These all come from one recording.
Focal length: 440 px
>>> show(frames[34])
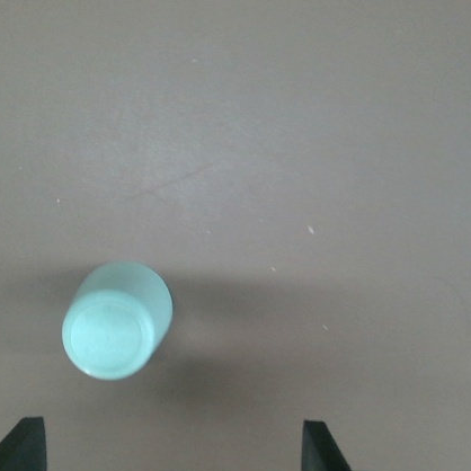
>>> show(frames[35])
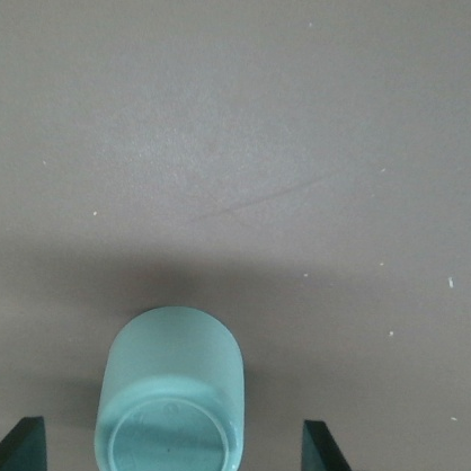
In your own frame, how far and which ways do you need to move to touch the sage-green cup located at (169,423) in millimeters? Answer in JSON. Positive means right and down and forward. {"right_mm": -3, "down_mm": -5, "forward_mm": -3}
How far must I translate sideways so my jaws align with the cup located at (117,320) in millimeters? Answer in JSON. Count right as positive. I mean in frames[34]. {"right_mm": -42}
